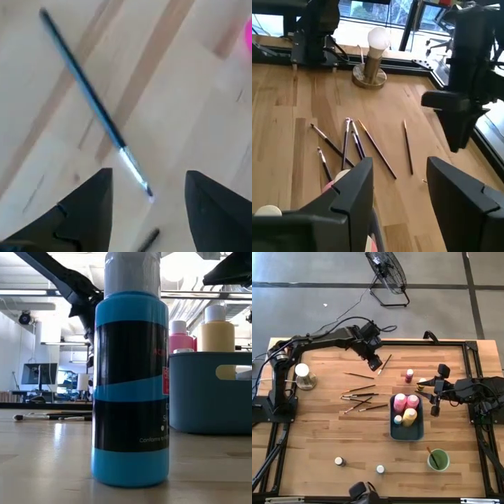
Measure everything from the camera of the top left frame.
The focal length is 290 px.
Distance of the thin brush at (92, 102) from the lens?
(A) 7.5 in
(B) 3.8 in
A
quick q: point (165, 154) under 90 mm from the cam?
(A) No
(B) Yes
A
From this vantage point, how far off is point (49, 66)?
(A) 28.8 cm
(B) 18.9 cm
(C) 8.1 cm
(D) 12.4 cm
B
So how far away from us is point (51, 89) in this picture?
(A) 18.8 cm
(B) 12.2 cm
A
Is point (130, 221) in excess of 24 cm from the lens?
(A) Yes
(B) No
B
